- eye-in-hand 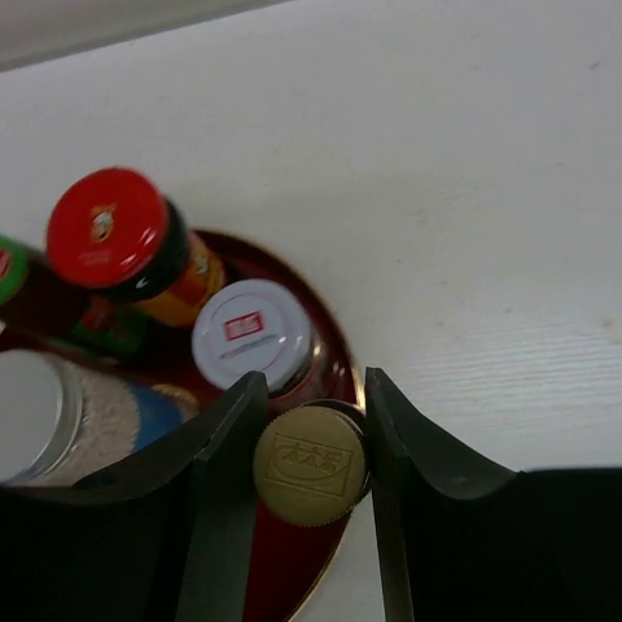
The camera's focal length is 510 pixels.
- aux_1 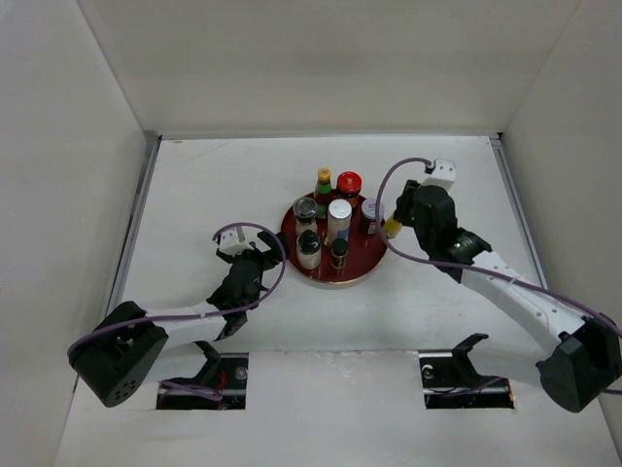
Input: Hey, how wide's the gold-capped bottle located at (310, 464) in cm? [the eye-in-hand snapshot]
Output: 2.4
